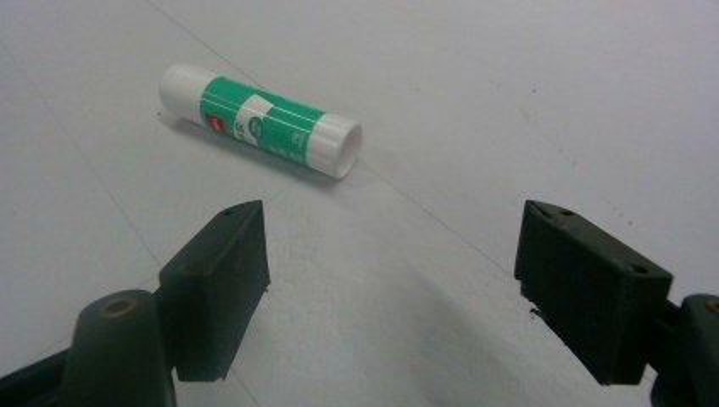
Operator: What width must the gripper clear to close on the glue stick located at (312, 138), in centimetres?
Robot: 2.4
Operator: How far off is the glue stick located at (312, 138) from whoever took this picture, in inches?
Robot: 5.9
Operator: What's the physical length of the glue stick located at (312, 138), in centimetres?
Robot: 9.7
